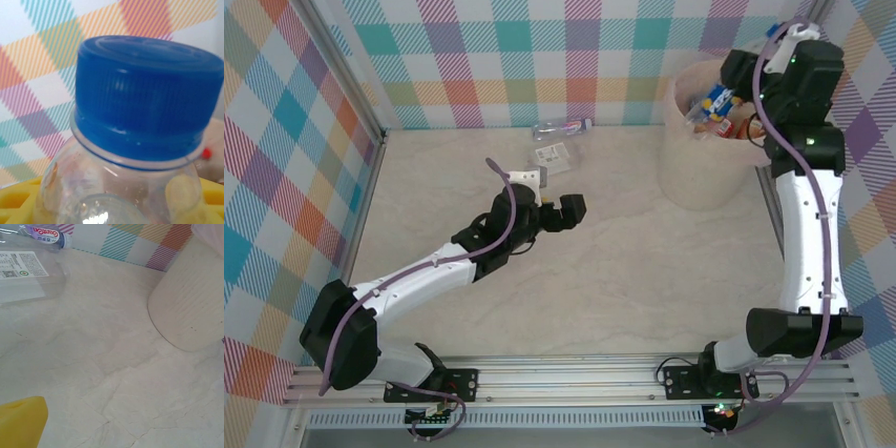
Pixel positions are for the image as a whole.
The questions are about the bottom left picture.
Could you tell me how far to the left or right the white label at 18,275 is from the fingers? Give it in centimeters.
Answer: Left 18.6 cm
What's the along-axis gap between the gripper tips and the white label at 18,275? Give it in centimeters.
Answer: About 23.0 cm
